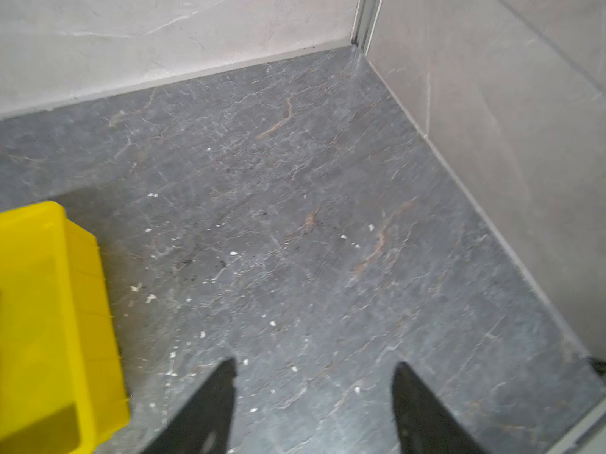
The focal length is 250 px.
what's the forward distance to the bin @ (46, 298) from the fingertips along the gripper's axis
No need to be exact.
around 175 mm
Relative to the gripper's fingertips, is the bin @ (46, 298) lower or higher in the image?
higher
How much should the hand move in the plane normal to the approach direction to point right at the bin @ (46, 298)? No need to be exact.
317 mm left, 120 mm down
